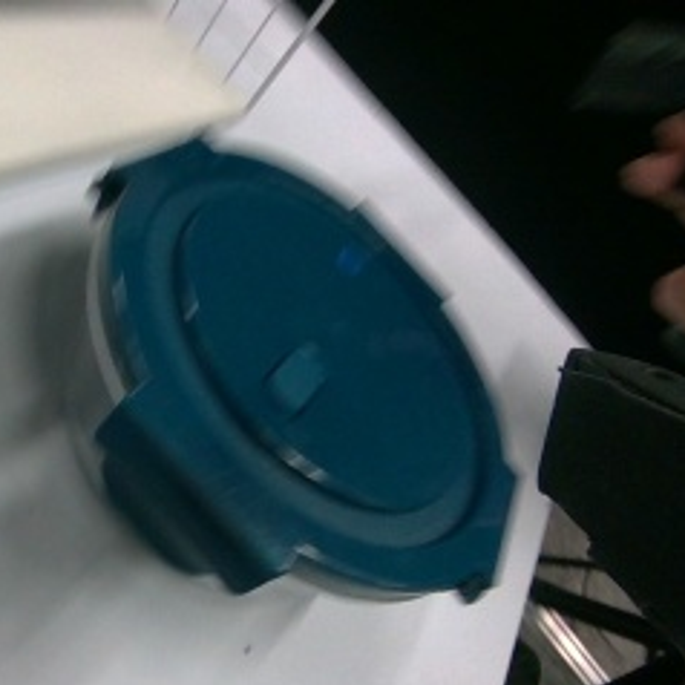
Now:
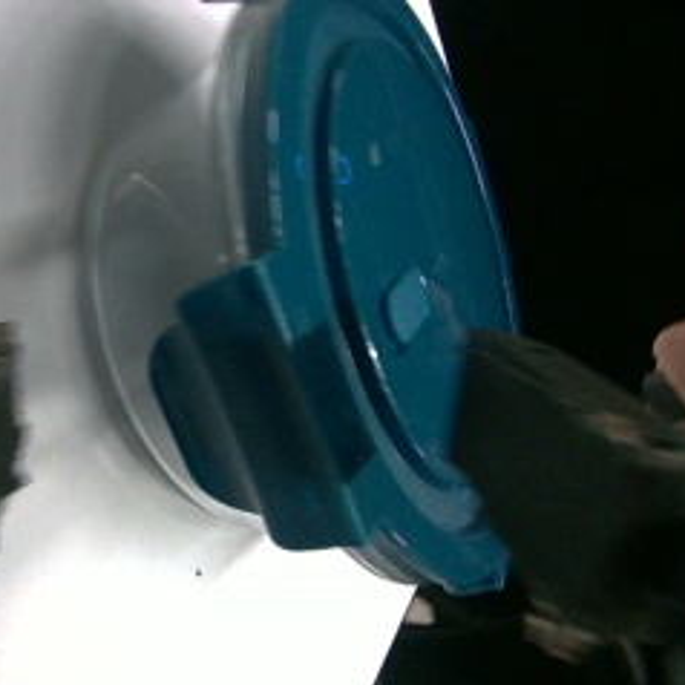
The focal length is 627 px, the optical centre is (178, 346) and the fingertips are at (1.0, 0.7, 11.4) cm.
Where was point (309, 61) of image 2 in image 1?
[155, 242]
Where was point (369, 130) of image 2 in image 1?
[228, 266]
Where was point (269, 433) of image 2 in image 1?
[188, 506]
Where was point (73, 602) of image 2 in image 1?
out of view
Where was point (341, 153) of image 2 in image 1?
[199, 295]
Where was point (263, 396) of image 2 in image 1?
[173, 482]
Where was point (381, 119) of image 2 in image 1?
[239, 253]
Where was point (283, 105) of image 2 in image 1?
[130, 282]
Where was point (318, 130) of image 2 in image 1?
[174, 285]
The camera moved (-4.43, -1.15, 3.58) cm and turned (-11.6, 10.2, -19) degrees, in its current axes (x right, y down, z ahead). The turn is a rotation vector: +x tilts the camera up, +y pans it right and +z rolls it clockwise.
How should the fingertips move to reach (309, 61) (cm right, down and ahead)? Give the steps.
In image 1: (155, 242)
Lens distortion: small
Without the rotation = (155, 242) rotated by (11.6, -10.2, 19) degrees = (99, 83)
Disparity in x = 99 - 309 = -210 px
Pixels from centre = 99 - 178 = -79 px
Depth = (focal length × move right - pixels from centre × move ahead) / disparity = (627 × (-4.43) - (-79) × 3.58) / (-210) = (-2777.61 - (-282.82)) / (-210) = -2494.79 / (-210) = 11.9 cm
Right of the camera = (x - centre x) × depth / focal length = (309 - 178) × 11.9 / 627 = 2.5 cm
Down from the camera = (y - centre y) × depth / focal length = (61 - 346) × 11.9 / 627 = -5.4 cm
Offset = (right, down, depth) - fingertips = (2.5, -5.4, 11.9) - (1.0, 0.7, 11.4) = (1.5, -6.1, 0.5) cm
Would closing now pinch that exact spot? no
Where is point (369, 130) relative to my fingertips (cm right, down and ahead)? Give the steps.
In image 1: (228, 266)
Lens distortion: small
Without the rotation = (228, 266) rotated by (11.6, -10.2, 19) degrees = (164, 137)
Disparity in x = 164 - 369 = -205 px
Pixels from centre = 164 - 178 = -14 px
Depth = (focal length × move right - pixels from centre × move ahead) / disparity = (627 × (-4.43) - (-14) × 3.58) / (-205) = (-2777.61 - (-50.12)) / (-205) = -2727.49 / (-205) = 13.3 cm
Right of the camera = (x - centre x) × depth / focal length = (369 - 178) × 13.3 / 627 = 4.1 cm
Down from the camera = (y - centre y) × depth / focal length = (130 - 346) × 13.3 / 627 = -4.6 cm
Offset = (right, down, depth) - fingertips = (4.1, -4.6, 13.3) - (1.0, 0.7, 11.4) = (3.1, -5.3, 1.9) cm
Would closing now pinch that exact spot? no
